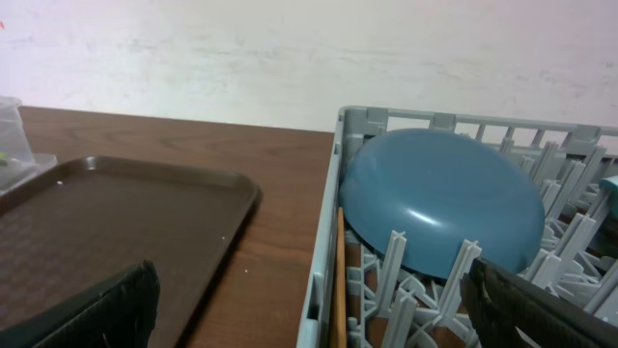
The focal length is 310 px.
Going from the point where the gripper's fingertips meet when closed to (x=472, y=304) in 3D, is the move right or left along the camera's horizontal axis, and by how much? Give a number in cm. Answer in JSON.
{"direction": "right", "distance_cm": 4.8}

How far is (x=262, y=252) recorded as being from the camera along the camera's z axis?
335 mm

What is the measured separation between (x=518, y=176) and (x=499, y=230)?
0.263ft

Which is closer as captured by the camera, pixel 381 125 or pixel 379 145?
pixel 379 145

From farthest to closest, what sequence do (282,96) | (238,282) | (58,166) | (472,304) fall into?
(282,96), (58,166), (238,282), (472,304)

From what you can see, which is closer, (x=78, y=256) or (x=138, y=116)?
(x=78, y=256)

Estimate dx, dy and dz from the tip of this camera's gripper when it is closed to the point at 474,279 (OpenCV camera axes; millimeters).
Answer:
(48, -4, -6)

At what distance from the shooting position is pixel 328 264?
21.8cm

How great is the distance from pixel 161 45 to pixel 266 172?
330 mm

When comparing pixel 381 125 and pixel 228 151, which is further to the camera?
pixel 228 151

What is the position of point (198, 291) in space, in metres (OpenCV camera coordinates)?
(-0.098, 0.108, 0.284)

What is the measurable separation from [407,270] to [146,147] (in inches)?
18.10

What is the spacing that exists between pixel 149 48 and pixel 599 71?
767mm

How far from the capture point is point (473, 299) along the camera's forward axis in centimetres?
8.9

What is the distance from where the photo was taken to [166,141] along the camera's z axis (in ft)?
1.816

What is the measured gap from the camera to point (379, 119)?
0.449 metres

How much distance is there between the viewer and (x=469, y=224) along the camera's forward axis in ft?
0.803

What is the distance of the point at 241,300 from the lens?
0.284 meters

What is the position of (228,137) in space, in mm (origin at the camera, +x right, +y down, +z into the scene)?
(-143, -64, 578)

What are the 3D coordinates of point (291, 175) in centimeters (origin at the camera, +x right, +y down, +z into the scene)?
(-2.2, 0.4, 47.1)

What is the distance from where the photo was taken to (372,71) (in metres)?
0.543

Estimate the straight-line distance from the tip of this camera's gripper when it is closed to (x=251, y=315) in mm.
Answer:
204

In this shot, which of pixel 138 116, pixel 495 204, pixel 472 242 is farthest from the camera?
pixel 138 116

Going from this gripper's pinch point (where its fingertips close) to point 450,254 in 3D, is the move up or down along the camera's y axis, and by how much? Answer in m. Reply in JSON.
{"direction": "down", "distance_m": 0.030}

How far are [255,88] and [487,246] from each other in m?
0.474

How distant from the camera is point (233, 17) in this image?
21.13 inches

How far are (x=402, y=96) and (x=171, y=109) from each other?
1.489 feet
